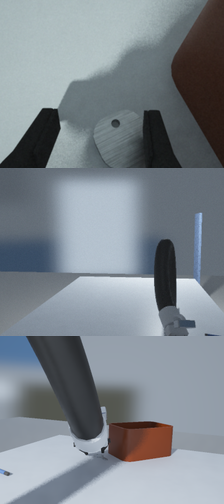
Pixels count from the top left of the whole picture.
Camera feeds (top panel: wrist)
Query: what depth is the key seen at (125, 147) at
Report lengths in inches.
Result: about 3.8 in
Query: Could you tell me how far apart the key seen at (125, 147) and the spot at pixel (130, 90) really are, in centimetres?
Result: about 3.0 cm
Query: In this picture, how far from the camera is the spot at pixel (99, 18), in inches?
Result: about 5.2 in
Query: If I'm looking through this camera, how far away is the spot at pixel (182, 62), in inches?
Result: about 4.1 in
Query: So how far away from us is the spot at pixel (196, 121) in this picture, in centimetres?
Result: about 10.8 cm
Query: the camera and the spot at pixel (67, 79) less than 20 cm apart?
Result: yes
